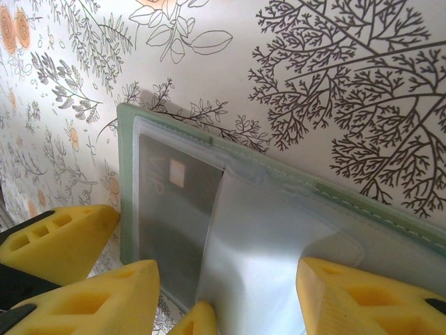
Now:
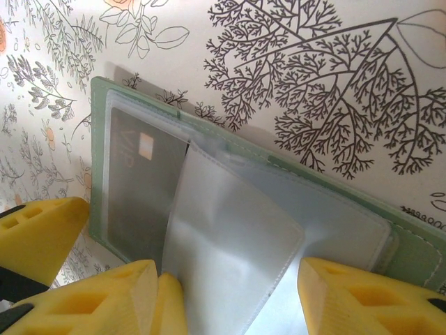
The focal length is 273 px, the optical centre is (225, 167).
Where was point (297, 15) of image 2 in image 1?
[371, 23]
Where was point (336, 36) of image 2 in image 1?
[421, 51]
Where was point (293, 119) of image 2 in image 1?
[356, 144]
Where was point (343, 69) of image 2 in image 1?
[426, 91]
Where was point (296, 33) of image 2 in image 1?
[367, 46]
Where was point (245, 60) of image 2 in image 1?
[299, 73]
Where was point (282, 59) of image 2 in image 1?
[346, 75]
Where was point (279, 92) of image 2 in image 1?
[339, 112]
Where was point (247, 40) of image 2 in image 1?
[303, 50]
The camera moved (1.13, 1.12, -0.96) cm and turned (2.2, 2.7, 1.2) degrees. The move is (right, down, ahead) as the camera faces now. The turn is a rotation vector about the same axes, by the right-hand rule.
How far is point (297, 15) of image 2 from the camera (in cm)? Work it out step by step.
Same point in image 1: (371, 23)
Lens distortion: small
With the camera's turn undone = (371, 23) rotated by (-2.2, -2.7, -1.2) degrees = (349, 37)
Parallax in x = 349 - 297 = 52 px
Pixels from centre = 349 - 225 = 124 px
Depth = (focal length × move right - pixels from centre × move ahead) / parallax = (273 × 1.13 - 124 × (-0.96)) / 52 = (308.49 - (-119.04)) / 52 = 427.53 / 52 = 8.2 cm
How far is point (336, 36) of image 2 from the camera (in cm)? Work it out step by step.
Same point in image 1: (421, 51)
Lens distortion: small
With the camera's turn undone = (421, 51) rotated by (-2.2, -2.7, -1.2) degrees = (397, 63)
Parallax in x = 397 - 336 = 61 px
Pixels from centre = 397 - 225 = 172 px
Depth = (focal length × move right - pixels from centre × move ahead) / parallax = (273 × 1.13 - 172 × (-0.96)) / 61 = (308.49 - (-165.12)) / 61 = 473.61 / 61 = 7.8 cm
